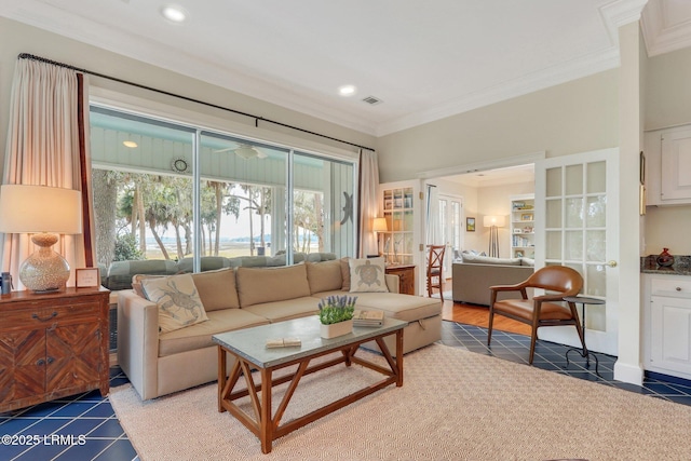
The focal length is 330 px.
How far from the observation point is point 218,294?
10.2 feet

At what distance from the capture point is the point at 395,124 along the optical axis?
514 centimetres

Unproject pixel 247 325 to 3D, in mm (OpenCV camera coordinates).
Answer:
(-792, 771, 2709)

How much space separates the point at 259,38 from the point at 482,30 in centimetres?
195

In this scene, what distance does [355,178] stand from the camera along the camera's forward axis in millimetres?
5188

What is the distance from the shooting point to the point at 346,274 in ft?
13.6

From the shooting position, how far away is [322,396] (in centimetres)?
231

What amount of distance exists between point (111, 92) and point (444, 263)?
7.48 m

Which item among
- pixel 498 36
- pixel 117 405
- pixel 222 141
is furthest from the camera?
pixel 222 141

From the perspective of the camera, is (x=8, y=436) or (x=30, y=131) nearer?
(x=8, y=436)

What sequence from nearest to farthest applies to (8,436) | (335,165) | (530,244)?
1. (8,436)
2. (335,165)
3. (530,244)

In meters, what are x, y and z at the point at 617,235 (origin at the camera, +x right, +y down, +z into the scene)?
(2.55, 0.05, 3.14)

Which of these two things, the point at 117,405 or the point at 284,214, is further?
the point at 284,214

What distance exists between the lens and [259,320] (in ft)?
9.23

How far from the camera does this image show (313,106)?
446 centimetres

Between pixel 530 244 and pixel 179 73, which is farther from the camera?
pixel 530 244

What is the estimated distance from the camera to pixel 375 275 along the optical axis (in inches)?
155

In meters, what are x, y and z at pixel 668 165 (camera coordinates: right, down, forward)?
(2.75, -0.55, 2.84)

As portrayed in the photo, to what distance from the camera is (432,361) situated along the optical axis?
9.91ft

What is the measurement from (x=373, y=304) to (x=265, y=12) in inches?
106

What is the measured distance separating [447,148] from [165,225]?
3.58 meters

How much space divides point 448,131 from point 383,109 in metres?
0.95

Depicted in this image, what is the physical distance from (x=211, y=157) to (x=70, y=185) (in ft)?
4.49
